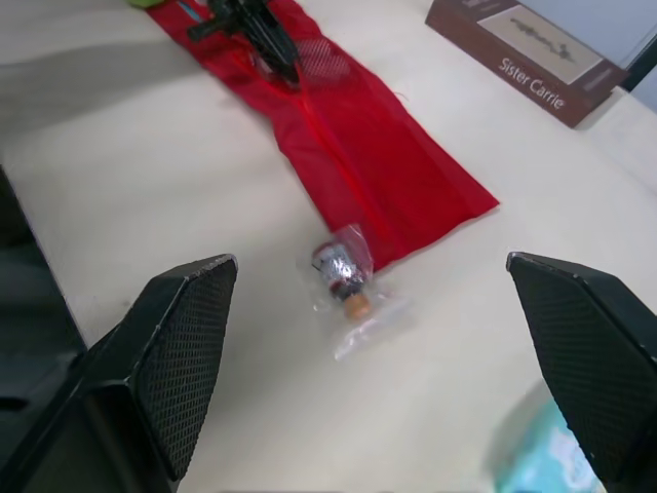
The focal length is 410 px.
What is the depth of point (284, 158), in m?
0.387
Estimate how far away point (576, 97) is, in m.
0.510
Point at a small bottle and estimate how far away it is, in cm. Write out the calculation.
Pixel: (345, 279)
Edges: (322, 246), (367, 313)
Apparent size = √((367 - 322)² + (313 - 246)²) = 81 px
Actual size ≈ 6.3 cm
Depth = focal length · actual size / apparent size = 410 · 6.3 / 81 = 31.9 cm
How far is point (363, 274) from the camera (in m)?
0.316
